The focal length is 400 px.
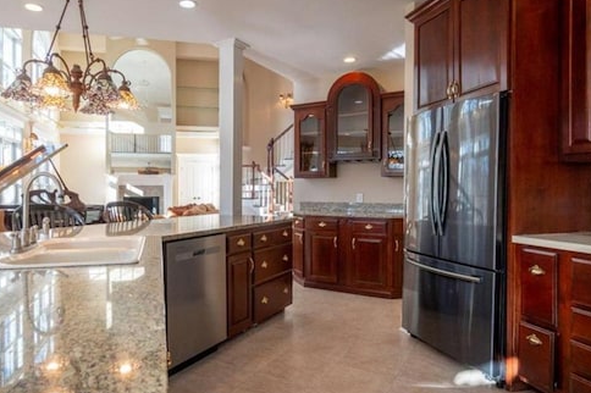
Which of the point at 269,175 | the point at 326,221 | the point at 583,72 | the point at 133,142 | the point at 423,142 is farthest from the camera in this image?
the point at 133,142

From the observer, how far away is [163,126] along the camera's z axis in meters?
10.4

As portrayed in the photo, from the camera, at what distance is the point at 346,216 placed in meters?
4.51

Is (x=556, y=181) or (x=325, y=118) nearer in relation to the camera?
(x=556, y=181)

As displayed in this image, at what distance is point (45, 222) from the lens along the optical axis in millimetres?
1956

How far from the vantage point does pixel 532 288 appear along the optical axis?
2345 mm

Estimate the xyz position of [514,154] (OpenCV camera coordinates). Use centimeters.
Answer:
(126, -24, 240)

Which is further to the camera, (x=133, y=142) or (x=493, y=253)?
(x=133, y=142)

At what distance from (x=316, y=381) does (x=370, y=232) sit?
2209 mm

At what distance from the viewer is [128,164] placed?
10243 millimetres

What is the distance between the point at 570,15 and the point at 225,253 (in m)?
2.60

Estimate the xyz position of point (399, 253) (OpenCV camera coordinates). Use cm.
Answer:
(110, 61, 434)

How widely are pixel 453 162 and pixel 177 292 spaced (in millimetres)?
1970

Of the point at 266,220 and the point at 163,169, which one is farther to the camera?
the point at 163,169

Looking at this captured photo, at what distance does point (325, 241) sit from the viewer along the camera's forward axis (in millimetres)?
4647

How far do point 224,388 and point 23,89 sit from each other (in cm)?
319

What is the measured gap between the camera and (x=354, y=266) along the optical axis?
4.49 metres

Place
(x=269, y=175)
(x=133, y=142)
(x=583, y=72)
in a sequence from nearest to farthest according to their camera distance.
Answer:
(x=583, y=72), (x=269, y=175), (x=133, y=142)

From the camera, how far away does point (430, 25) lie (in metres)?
3.02

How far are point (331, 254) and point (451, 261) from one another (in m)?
2.01

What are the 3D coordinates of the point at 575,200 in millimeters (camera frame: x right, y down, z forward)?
(1698, 26, 2566)

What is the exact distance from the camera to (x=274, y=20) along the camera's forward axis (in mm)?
3557

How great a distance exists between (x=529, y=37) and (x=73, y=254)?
9.10ft
